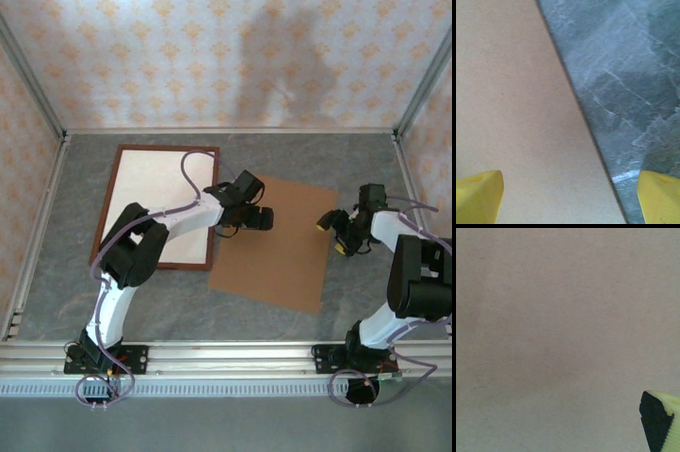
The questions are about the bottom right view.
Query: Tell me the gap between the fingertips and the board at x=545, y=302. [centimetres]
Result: 5 cm.
